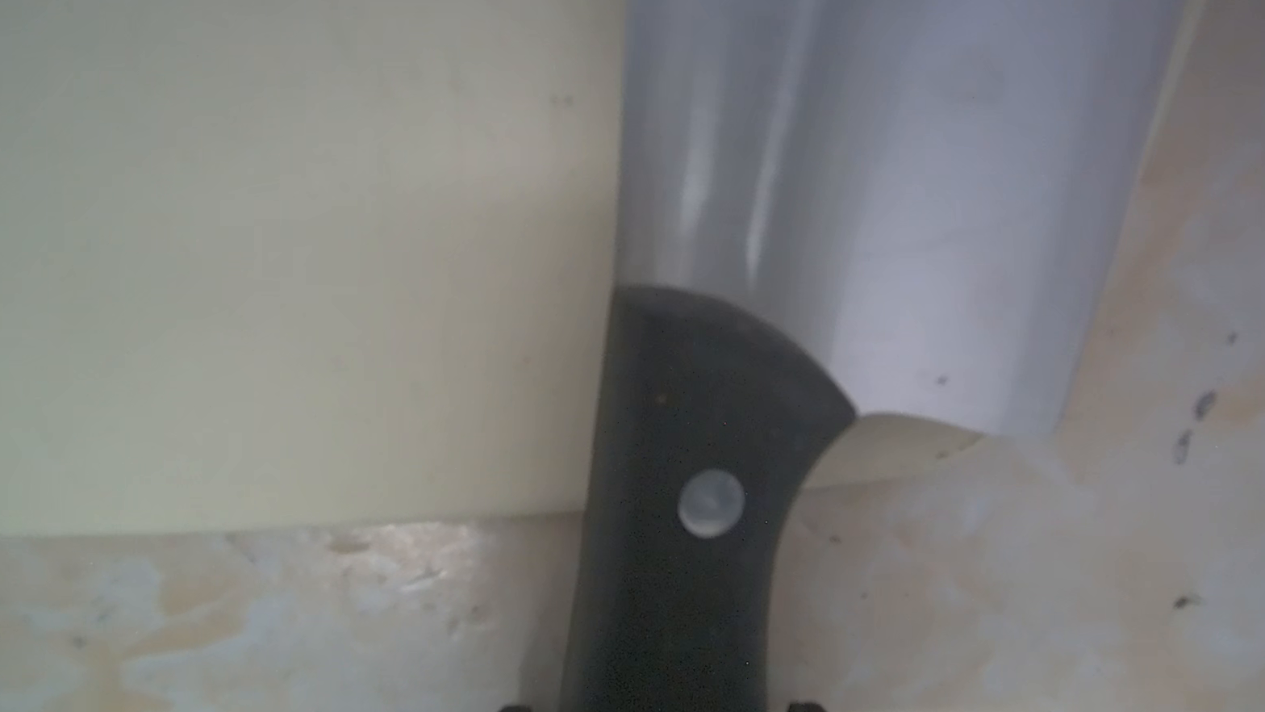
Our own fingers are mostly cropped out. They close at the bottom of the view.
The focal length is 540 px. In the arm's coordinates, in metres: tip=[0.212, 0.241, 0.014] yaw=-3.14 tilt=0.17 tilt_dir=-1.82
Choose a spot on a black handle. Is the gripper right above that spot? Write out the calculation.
Black handle: pixel (675, 638)
Going straight down, the gripper lands at: (663, 697)
Offset right in the image ≈ 0.001 m
Offset up in the image ≈ 0.029 m
Image right, in the arm's axes = (cos(yaw), sin(yaw)) = (cos(-3.14), sin(-3.14)) = (-1.000, -0.002)
Image up, in the arm's axes = (-sin(yaw), cos(yaw)) = (0.002, -1.000)
Move = offset right * image right + offset up * image up = 0.001 * (-1.000, -0.002) + 0.029 * (0.002, -1.000) = (-0.001, -0.029) m
New position = tip + move = (0.212, 0.241) + (-0.001, -0.029) = (0.211, 0.212) m
Length of the move = sqrt((-0.001)^2 + (-0.029)^2) = 0.029 m
Lined up (within 0.02 m)? 0.029 >= 0.02, so no
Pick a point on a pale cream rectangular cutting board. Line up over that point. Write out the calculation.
Pale cream rectangular cutting board: pixel (256, 120)
Going straight down, the gripper lands at: (663, 697)
Offset right in the image ≈ -0.047 m
Offset up in the image ≈ 0.085 m
Image right, in the arm's axes = (cos(yaw), sin(yaw)) = (cos(-3.14), sin(-3.14)) = (-1.000, -0.002)
Image up, in the arm's axes = (-sin(yaw), cos(yaw)) = (0.002, -1.000)
Move = offset right * image right + offset up * image up = -0.047 * (-1.000, -0.002) + 0.085 * (0.002, -1.000) = (0.047, -0.085) m
New position = tip + move = (0.212, 0.241) + (0.047, -0.085) = (0.259, 0.156) m
Length of the move = sqrt(0.047^2 + (-0.085)^2) = 0.097 m
Already lined up (within 0.02 m)? 0.097 >= 0.02, so no
